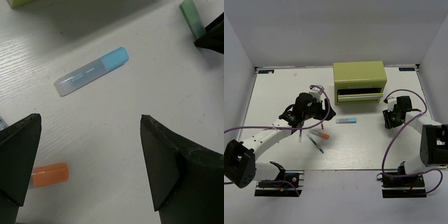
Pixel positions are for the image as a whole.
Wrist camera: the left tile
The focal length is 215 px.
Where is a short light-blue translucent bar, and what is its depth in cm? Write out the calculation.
Position in the image: (91, 71)
Edge pixels: (57, 89), (127, 52)
Size in the image = sqrt((127 - 57)**2 + (89 - 52)**2) = 79 px
Physical size ~ 11.7 cm
Depth = focal length * physical size / size in the image = 215 * 11.7 / 79 = 31.8 cm
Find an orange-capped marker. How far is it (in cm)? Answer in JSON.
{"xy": [50, 174], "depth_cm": 26.3}
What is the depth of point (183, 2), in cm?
39.3
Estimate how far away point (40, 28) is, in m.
0.286
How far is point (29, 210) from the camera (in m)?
0.260
